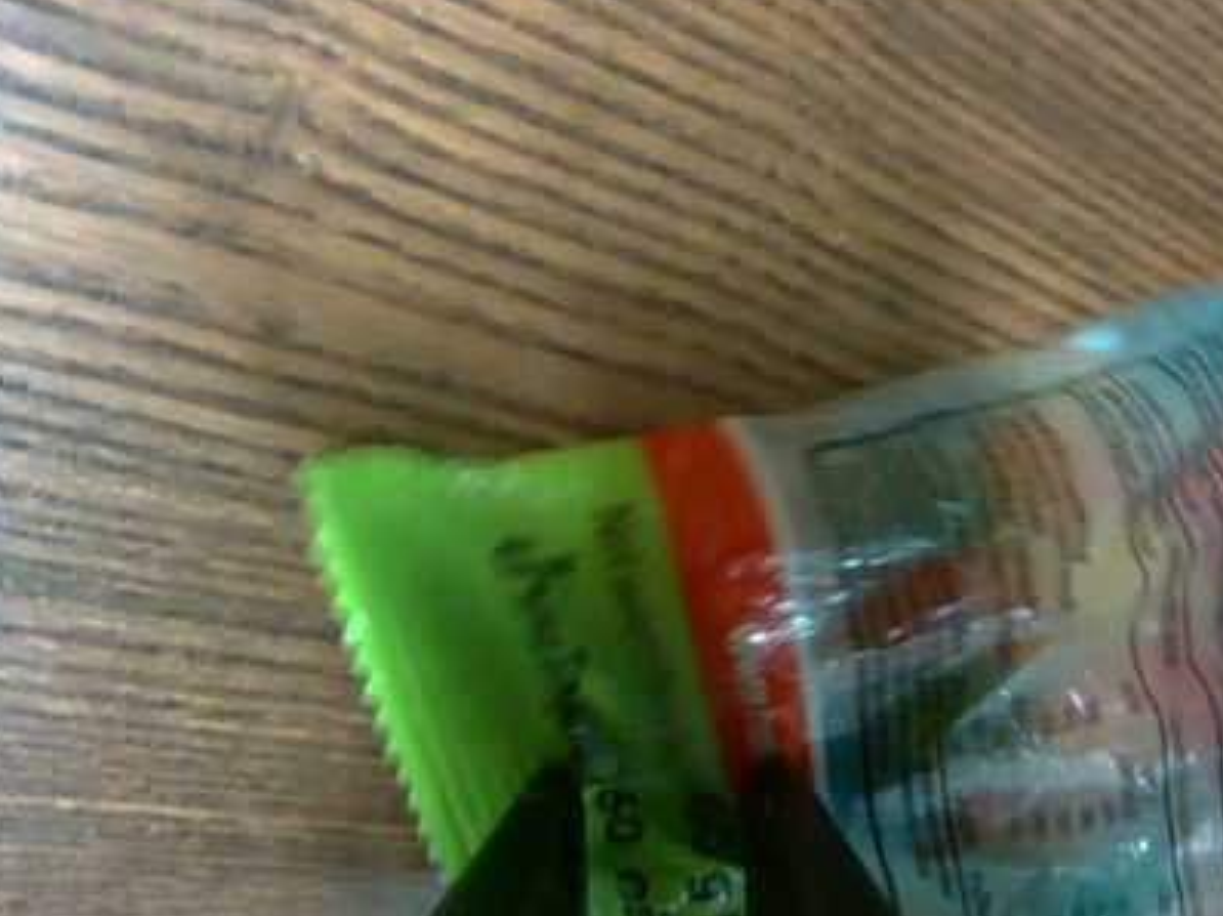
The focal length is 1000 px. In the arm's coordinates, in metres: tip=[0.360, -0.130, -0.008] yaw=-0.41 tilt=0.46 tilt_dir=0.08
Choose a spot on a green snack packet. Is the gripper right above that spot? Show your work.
Green snack packet: pixel (1058, 588)
Where the gripper would land: (662, 816)
Offset right in the image ~ 0.044 m
Offset up in the image ~ 0.018 m
Image right, in the arm's axes = (cos(yaw), sin(yaw)) = (cos(-0.41), sin(-0.41)) = (0.917, -0.399)
Image up, in the arm's axes = (-sin(yaw), cos(yaw)) = (0.399, 0.917)
Move = offset right * image right + offset up * image up = 0.044 * (0.917, -0.399) + 0.018 * (0.399, 0.917) = (0.048, -0.001) m
Target = tip + move = (0.360, -0.130) + (0.048, -0.001) = (0.408, -0.131) m
Length of the move = sqrt(0.048**2 + (-0.001)**2) = 0.048 m
Lined up (within 0.02 m)? 0.048 >= 0.02, so no
